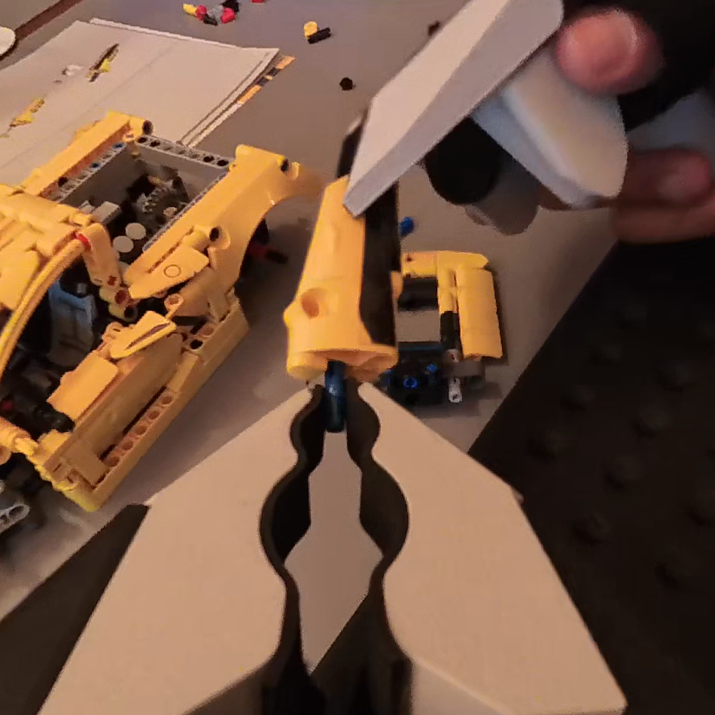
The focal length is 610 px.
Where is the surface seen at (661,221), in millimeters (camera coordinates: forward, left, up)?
(215, -102, 43)

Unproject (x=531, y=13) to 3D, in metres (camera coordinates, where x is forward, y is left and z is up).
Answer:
(0.151, -0.039, 0.075)

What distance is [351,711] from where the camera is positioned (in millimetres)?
149

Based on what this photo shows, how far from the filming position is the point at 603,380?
8.21 inches

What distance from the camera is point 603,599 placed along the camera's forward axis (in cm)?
7.6

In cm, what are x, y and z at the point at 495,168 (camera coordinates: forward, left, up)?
(19.7, -4.2, 5.5)

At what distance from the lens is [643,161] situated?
205 millimetres

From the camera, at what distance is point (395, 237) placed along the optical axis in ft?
0.514

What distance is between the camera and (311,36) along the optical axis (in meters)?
0.434

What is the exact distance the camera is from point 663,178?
20.2 centimetres

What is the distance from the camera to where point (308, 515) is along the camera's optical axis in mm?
114

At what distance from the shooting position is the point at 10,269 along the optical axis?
206 mm
